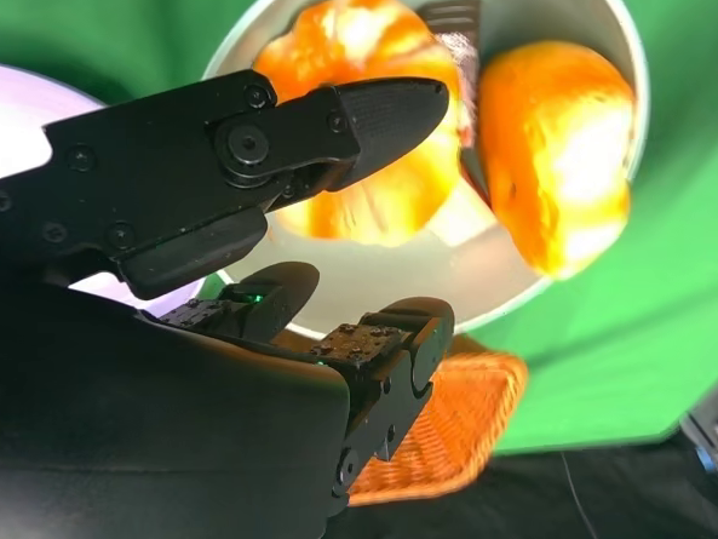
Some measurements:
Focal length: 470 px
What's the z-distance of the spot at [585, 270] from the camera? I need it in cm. The camera's distance to the spot at [585, 270] comes out to 38.1 centimetres.
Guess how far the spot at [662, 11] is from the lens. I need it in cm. The camera sees the spot at [662, 11] at a depth of 25.5 centimetres.
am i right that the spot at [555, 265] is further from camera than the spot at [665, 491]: No.
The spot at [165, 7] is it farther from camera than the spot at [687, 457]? No.
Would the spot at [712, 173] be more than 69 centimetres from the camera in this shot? No.
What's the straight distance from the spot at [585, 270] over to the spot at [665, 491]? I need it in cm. The 3D distance between the spot at [585, 270] and the spot at [665, 491] comes to 67.4 centimetres.
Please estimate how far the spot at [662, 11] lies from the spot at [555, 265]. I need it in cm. The distance separating the spot at [662, 11] and the spot at [555, 265] is roughly 16.8 centimetres.
